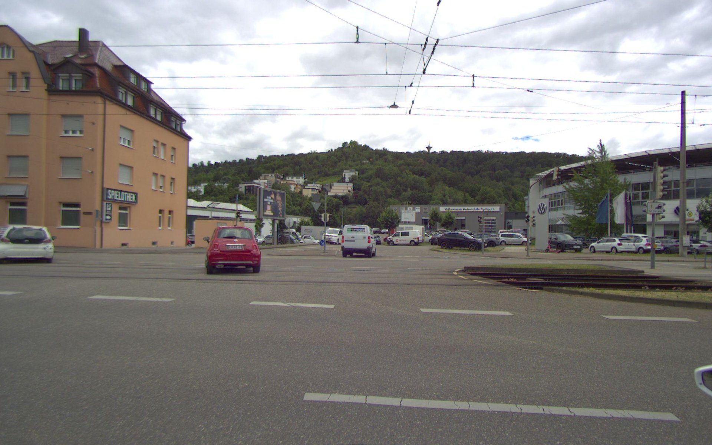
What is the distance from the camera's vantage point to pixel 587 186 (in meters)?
50.1

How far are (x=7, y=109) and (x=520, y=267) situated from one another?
38.0 m

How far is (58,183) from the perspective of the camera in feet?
93.1

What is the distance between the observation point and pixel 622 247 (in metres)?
31.4

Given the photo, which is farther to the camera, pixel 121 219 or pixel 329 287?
pixel 121 219

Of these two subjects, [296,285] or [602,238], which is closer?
[296,285]

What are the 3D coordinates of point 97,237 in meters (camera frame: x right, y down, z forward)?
(-20.69, 0.93, 28.90)

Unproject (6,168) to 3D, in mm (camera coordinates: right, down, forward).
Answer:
(-27479, -4286, 28496)

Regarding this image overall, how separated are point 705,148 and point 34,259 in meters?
72.4

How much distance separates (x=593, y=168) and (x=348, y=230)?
46.9 metres

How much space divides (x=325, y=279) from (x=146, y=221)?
32897 millimetres

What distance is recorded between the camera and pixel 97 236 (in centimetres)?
2894

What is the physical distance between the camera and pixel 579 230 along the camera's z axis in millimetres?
53284

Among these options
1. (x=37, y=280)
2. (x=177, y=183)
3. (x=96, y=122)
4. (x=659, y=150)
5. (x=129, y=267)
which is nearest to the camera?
(x=37, y=280)

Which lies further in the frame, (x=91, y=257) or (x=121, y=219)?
(x=121, y=219)

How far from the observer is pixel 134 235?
3335 centimetres

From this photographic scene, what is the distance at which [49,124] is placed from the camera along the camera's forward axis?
2837 cm

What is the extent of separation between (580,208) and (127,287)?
57263 millimetres

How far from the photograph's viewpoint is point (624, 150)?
172 ft

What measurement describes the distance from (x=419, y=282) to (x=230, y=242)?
18.8 feet

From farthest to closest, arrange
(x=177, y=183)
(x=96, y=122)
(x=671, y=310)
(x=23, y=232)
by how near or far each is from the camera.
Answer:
1. (x=177, y=183)
2. (x=96, y=122)
3. (x=23, y=232)
4. (x=671, y=310)

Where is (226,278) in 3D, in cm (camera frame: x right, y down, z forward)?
(-313, 121, 864)

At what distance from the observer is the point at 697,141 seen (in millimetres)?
46696
